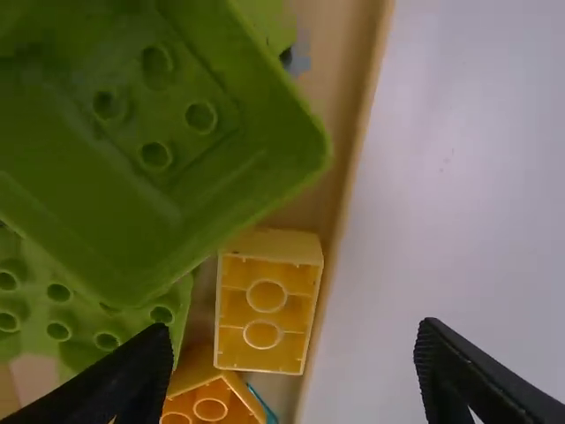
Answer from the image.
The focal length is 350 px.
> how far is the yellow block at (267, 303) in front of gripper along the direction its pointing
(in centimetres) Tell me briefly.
Close to 2.2 cm.
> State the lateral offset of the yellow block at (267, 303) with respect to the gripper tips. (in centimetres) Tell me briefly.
About 0.8 cm to the left, I think.
